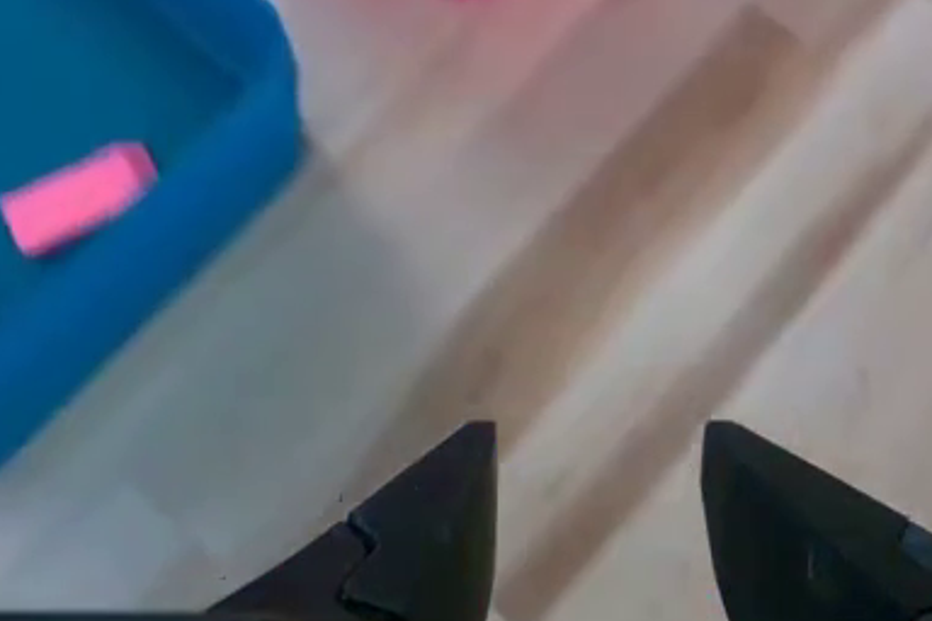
To group a napkin with the pink eraser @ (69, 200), which side of the photo, right or left, should it be placed on? Return JSON.
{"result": "left"}
Could a small rightward step, from the camera's view, help line the gripper up with the pink eraser? Return JSON.
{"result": "no"}
